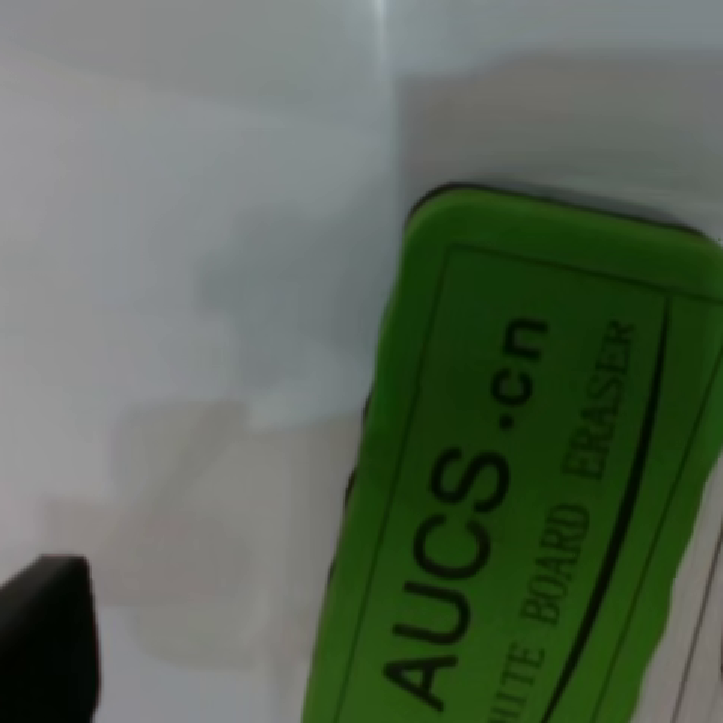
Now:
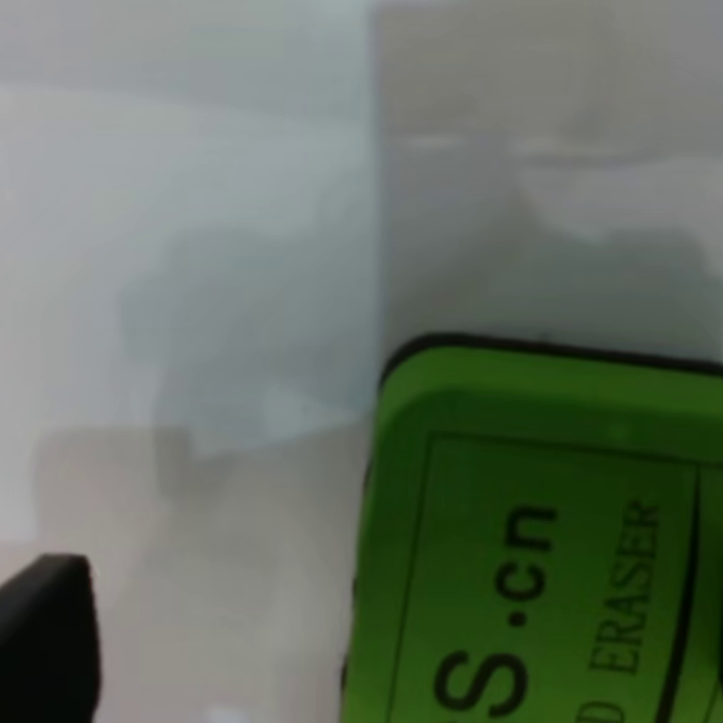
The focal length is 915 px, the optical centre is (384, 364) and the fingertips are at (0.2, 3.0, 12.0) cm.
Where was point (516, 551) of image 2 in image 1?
[511, 358]
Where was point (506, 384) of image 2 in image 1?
[514, 210]
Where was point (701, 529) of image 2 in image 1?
[666, 351]
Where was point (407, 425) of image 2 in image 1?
[429, 235]
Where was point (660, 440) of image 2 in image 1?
[638, 268]
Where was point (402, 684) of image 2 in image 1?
[404, 474]
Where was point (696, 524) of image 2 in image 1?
[663, 346]
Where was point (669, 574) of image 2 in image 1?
[636, 390]
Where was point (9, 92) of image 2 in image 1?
out of view
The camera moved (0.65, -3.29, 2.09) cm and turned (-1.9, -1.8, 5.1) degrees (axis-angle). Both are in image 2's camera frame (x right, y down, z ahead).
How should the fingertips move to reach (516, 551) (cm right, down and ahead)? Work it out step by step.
Match in image 1: (511, 358)
Lens distortion: small
Corrected for the turn = (511, 358) rotated by (1.9, 1.8, -5.1) degrees = (538, 315)
Disparity in y = 315 − 551 = -236 px
Pixels from centre = 315 − 364 = -49 px
Depth = (focal length × move down − pixels from centre × move ahead) ÷ disparity = (915 × (-3.29) − (-49) × 2.09) ÷ (-236) = (-3010.35 − (-102.41)) ÷ (-236) = -2907.94 ÷ (-236) = 12.3 cm
Right of the camera = (x − centre x) × depth ÷ focal length = (516 − 384) × 12.3 ÷ 915 = 1.8 cm
Down from the camera = (y − centre y) × depth ÷ focal length = (551 − 364) × 12.3 ÷ 915 = 2.5 cm
From the fingertips = (right, down, depth) − fingertips = (1.8, 2.5, 12.3) − (0.2, 3.0, 12.0) = (1.6, -0.5, 0.3) cm
Between the fingers? yes
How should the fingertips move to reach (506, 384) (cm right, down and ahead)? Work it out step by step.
Match in image 1: (514, 210)
Lens distortion: small
Corrected for the turn = (514, 210) rotated by (1.9, 1.8, -5.1) degrees = (529, 165)
Disparity in y = 165 − 384 = -219 px
Pixels from centre = 165 − 364 = -199 px
Depth = (focal length × move down − pixels from centre × move ahead) ÷ disparity = (915 × (-3.29) − (-199) × 2.09) ÷ (-219) = (-3010.35 − (-415.91)) ÷ (-219) = -2594.44 ÷ (-219) = 11.8 cm
Right of the camera = (x − centre x) × depth ÷ focal length = (506 − 384) × 11.8 ÷ 915 = 1.6 cm
Down from the camera = (y − centre y) × depth ÷ focal length = (384 − 364) × 11.8 ÷ 915 = 0.3 cm
From the fingertips = (right, down, depth) − fingertips = (1.6, 0.3, 11.8) − (0.2, 3.0, 12.0) = (1.4, -2.7, -0.2) cm
Between the fingers? no
